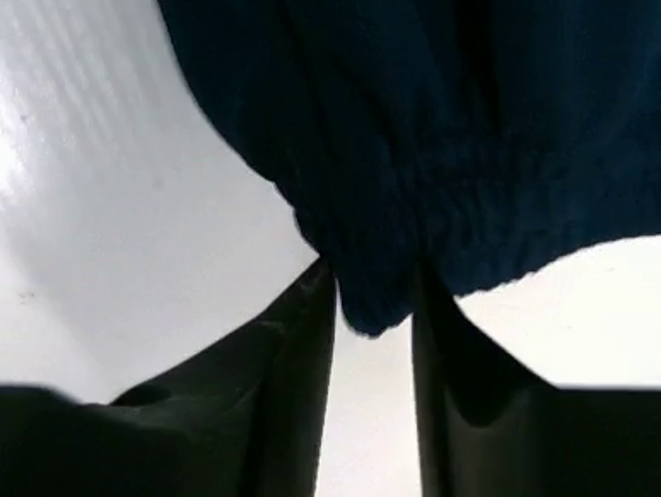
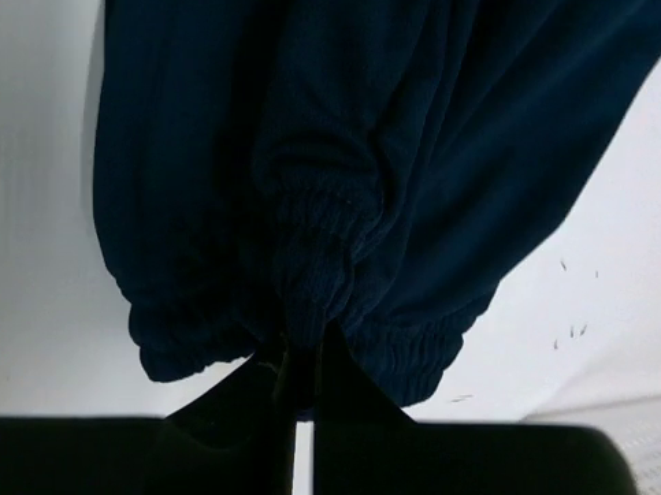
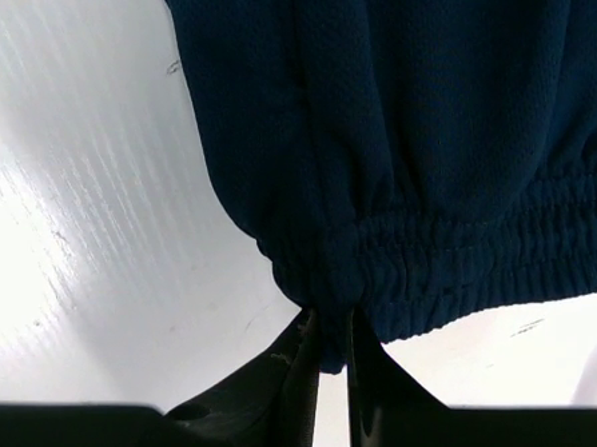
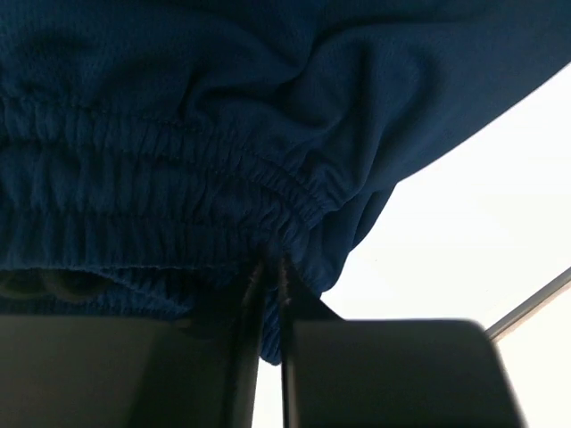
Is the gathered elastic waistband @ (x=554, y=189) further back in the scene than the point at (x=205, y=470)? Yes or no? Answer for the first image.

Yes

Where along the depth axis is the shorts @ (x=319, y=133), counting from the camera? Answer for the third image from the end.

The shorts @ (x=319, y=133) sits about 16 cm away.

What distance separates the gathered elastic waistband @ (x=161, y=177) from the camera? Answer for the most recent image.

It's about 11 cm away.

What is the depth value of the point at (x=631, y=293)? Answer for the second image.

I'd say 36 cm.

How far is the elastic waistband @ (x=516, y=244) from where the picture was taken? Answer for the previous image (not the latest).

I'd estimate 17 cm.

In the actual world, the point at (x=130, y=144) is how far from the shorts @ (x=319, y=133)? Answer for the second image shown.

6 cm

